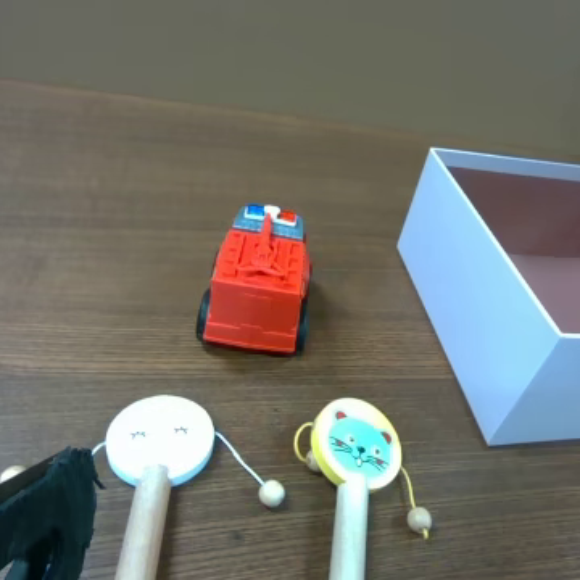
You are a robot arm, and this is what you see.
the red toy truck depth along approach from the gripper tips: 6.9 inches
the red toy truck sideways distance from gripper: Left 2.0 inches
